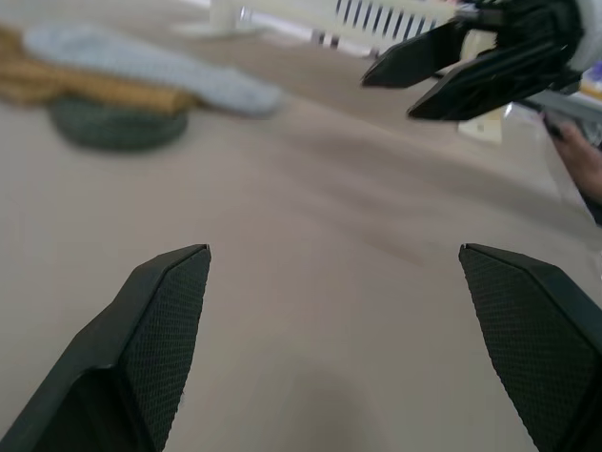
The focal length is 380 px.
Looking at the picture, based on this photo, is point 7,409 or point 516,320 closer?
point 516,320

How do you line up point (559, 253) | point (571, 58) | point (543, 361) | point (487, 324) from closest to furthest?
point (543, 361)
point (487, 324)
point (571, 58)
point (559, 253)

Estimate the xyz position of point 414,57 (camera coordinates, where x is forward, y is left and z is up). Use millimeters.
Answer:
(243, -74, 110)

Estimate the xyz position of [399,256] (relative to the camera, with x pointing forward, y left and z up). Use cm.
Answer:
(19.6, -5.2, -1.6)

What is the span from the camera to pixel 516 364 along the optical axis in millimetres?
76

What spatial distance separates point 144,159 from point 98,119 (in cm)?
4.4

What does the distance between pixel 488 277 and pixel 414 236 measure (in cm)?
12.7

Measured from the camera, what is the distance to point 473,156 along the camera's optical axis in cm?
34.7

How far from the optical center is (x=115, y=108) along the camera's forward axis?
24.8 centimetres

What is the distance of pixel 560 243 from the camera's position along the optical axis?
0.247 meters

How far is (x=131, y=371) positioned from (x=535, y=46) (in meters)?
0.221

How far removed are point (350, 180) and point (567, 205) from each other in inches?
7.49

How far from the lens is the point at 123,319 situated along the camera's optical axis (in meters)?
0.063

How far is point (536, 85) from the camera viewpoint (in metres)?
0.187

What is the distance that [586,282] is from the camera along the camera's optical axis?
0.702 feet

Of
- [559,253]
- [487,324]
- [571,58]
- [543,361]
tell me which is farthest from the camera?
[559,253]

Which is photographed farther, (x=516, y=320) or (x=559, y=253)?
(x=559, y=253)

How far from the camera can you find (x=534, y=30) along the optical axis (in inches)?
7.43

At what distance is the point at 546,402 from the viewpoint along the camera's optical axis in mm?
67

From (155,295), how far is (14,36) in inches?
13.18

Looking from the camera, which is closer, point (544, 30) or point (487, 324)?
point (487, 324)

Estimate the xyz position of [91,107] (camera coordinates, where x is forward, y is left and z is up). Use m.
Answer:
(0.244, 0.136, 0.078)

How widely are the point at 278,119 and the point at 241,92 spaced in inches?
1.74
